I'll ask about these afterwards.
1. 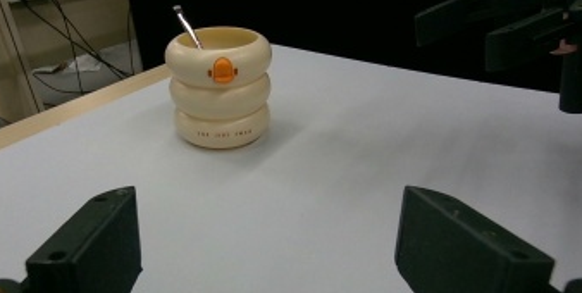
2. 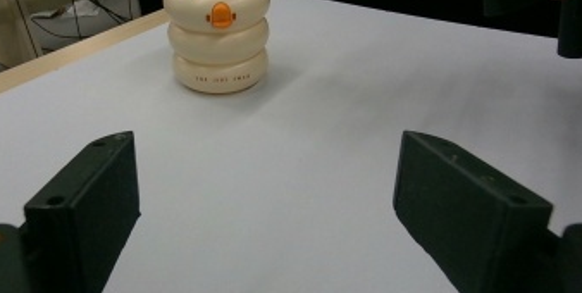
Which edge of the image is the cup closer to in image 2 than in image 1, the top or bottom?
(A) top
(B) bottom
(A) top
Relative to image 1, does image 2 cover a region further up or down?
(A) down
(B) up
(A) down
